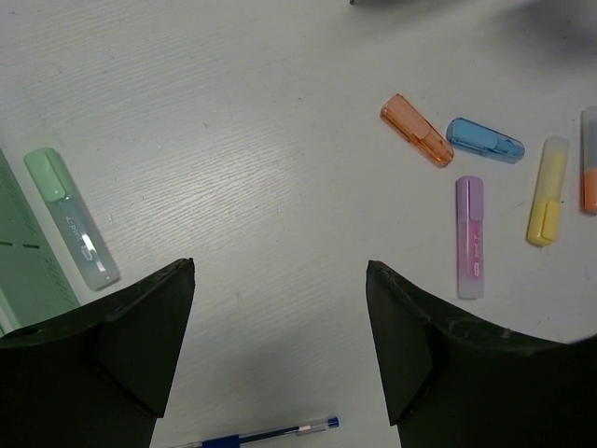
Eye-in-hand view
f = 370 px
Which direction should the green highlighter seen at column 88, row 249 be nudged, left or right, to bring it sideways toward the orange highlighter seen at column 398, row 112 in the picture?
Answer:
Right.
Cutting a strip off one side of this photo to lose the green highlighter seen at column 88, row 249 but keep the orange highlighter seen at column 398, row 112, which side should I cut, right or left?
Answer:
Left.
